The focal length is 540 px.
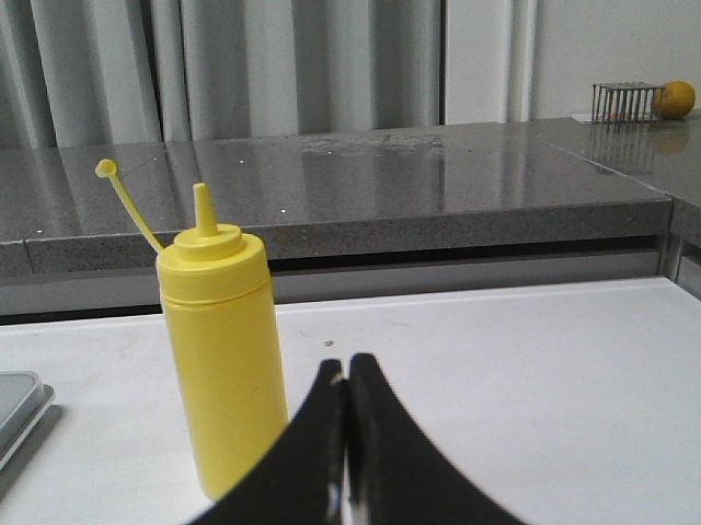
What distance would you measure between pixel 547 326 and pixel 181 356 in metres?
0.365

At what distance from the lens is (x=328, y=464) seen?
0.243ft

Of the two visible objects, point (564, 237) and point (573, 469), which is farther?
point (564, 237)

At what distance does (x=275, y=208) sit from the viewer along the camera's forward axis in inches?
24.94

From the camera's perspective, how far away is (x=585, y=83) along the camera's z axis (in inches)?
46.75

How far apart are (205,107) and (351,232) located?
2.342 ft

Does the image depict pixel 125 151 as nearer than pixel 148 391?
No

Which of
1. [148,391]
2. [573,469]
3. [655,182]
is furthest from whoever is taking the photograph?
[655,182]

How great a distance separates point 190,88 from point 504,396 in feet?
3.103

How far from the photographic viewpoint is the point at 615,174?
68.7cm

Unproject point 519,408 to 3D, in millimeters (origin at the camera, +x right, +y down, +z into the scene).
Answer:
(132, 122, 416)

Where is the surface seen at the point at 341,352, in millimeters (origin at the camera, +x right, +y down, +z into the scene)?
(-6, 97, 506)

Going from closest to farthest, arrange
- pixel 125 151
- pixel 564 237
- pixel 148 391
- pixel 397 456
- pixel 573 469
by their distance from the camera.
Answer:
1. pixel 397 456
2. pixel 573 469
3. pixel 148 391
4. pixel 564 237
5. pixel 125 151

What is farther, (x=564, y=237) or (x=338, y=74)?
(x=338, y=74)

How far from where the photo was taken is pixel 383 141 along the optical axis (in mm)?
1026

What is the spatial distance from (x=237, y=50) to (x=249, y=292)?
99.9cm

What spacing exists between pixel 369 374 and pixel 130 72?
1166 mm

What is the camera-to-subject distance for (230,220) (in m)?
0.598

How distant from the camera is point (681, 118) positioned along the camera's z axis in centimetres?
109.5

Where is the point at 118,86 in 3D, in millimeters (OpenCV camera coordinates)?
(-473, -338, 1126)

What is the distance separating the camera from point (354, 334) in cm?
53.6

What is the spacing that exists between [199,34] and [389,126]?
17.34 inches

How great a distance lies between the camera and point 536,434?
390mm
